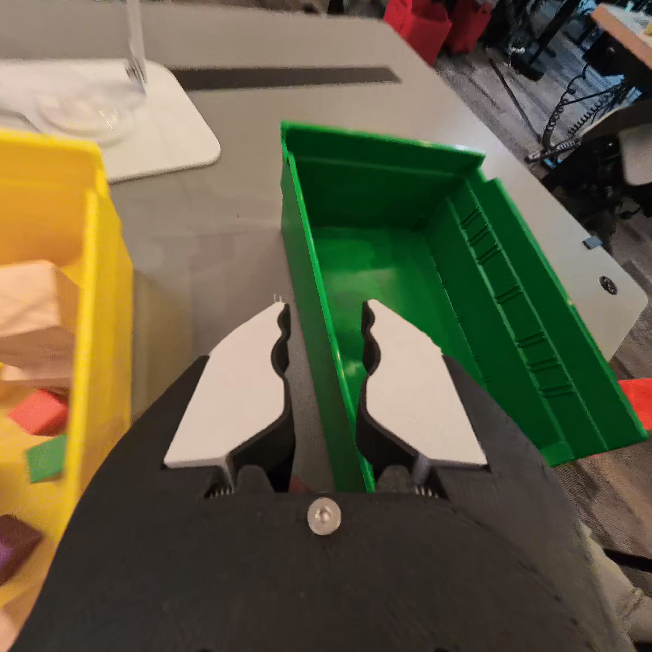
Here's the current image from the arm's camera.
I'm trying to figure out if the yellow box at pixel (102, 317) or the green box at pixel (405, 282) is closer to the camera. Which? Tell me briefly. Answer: The yellow box is closer.
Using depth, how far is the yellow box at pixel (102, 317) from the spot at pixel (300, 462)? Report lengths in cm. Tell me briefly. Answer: It's about 16.4 cm.
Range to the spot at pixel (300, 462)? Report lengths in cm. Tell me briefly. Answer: 21.5 cm from the camera.
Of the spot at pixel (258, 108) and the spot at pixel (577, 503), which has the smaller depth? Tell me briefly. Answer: The nearer one is the spot at pixel (258, 108).
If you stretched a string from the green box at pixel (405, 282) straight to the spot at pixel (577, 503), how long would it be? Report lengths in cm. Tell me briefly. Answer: approx 137.9 cm
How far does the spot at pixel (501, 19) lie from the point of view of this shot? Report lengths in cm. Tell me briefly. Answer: The camera is 266.5 cm from the spot at pixel (501, 19).
